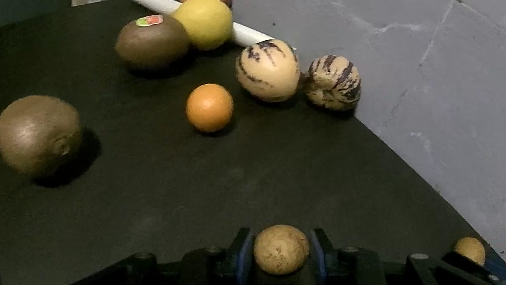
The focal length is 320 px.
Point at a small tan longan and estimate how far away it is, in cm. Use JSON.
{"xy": [280, 248], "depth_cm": 14.1}
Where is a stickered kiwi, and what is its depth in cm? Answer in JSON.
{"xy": [152, 43], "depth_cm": 22.6}
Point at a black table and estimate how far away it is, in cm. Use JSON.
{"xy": [193, 187], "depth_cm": 19.1}
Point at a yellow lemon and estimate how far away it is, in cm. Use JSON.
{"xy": [204, 22], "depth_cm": 26.6}
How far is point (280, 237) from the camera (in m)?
0.144
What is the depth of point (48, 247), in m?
0.134
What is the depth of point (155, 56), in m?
0.232
